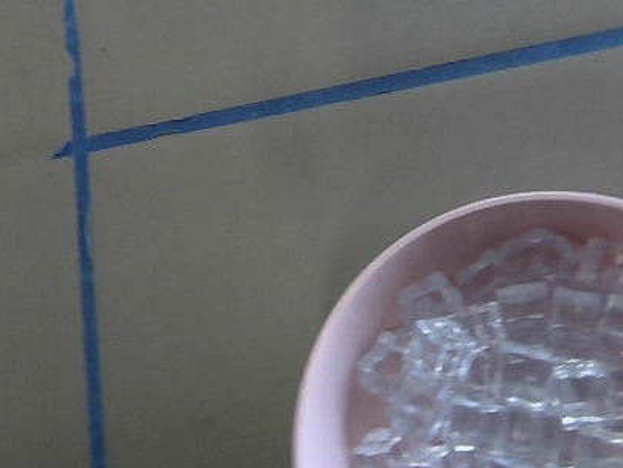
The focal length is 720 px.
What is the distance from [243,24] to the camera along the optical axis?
0.426m

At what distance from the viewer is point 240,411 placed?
1.347 ft

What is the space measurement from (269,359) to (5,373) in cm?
17.0

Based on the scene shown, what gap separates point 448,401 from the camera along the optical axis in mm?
321

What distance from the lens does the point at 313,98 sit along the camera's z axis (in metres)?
0.410

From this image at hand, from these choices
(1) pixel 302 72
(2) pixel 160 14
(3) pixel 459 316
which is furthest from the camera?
(2) pixel 160 14

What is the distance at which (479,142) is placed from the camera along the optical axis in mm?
381

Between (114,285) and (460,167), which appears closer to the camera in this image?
(460,167)

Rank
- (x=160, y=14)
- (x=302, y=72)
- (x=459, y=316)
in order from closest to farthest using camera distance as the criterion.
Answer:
(x=459, y=316)
(x=302, y=72)
(x=160, y=14)

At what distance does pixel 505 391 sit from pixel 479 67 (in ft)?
0.572

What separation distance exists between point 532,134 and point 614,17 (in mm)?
75

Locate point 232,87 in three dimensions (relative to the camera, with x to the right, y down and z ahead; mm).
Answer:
(-47, -87, 425)

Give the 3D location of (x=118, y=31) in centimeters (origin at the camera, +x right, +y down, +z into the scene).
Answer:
(-11.9, -12.6, 45.0)

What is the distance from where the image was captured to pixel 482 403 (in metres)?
0.316

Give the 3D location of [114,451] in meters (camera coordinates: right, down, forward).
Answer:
(-0.114, 0.126, 0.431)

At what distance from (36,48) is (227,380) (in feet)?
0.799

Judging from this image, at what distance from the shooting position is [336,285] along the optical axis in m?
0.399

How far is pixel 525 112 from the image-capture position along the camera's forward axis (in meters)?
0.375

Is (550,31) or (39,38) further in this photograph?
(39,38)

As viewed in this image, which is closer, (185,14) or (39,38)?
(185,14)

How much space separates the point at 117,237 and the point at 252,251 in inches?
3.41

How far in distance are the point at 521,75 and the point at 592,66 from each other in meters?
0.037

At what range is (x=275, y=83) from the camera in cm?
41.8
